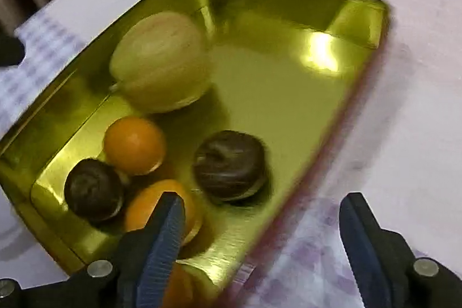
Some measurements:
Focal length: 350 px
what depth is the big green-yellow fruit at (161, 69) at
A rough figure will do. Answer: 0.19 meters
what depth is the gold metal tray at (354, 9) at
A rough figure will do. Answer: 0.23 meters
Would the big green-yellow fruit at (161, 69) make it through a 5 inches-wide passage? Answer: yes
